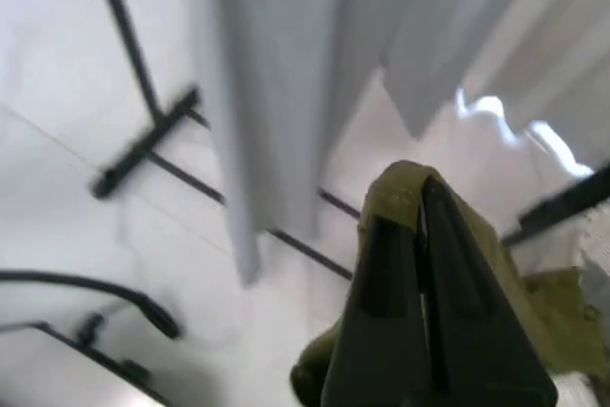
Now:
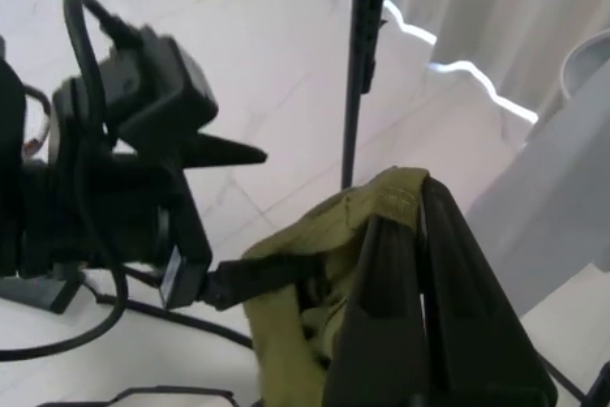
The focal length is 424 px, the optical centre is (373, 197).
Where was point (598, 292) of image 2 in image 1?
[429, 160]
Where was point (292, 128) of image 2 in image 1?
[78, 39]
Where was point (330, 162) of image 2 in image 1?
hidden
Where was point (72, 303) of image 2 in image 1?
out of view
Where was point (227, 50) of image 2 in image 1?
out of view
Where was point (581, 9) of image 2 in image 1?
out of view
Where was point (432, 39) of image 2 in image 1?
out of view
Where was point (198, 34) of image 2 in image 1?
out of view
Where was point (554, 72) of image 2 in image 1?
out of view
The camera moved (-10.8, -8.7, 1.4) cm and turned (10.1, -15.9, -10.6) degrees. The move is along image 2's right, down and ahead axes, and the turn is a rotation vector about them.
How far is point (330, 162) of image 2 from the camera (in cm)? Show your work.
Same point in image 1: hidden, so can't triangulate
Depth ≈ 118.2 cm
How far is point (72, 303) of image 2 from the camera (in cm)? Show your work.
Same point in image 1: out of view, so can't triangulate
Depth ≈ 92.2 cm
